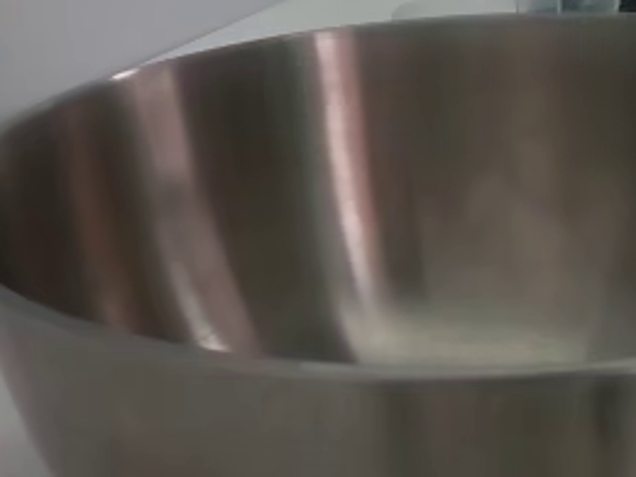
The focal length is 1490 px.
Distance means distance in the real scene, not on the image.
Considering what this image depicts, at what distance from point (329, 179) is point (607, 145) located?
74 mm

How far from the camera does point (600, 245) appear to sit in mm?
398

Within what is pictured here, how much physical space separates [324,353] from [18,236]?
0.10m

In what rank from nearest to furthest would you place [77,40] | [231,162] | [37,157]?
[37,157], [231,162], [77,40]

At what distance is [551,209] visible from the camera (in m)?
0.40

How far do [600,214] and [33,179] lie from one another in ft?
0.49

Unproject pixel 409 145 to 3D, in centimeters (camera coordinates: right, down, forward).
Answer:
(2.5, -2.6, 41.2)

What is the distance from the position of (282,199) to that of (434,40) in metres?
0.06

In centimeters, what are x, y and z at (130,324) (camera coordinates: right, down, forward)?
(-4.7, 2.2, 37.6)

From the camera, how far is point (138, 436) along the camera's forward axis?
24.2cm

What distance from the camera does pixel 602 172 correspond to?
0.40 m

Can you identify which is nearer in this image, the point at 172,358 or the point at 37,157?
the point at 172,358

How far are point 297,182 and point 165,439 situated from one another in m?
0.18

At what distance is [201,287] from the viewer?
394 mm

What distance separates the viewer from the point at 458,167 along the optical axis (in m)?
0.41

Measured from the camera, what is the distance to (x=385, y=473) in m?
0.23

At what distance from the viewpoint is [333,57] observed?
1.349 ft

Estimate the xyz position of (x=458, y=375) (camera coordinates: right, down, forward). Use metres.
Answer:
(0.020, 0.019, 0.217)

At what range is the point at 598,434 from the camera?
0.22 metres

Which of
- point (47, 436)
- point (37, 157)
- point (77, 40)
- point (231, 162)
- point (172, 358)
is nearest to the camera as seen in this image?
point (172, 358)

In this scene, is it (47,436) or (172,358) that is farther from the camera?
(47,436)

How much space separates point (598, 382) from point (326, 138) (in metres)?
0.20
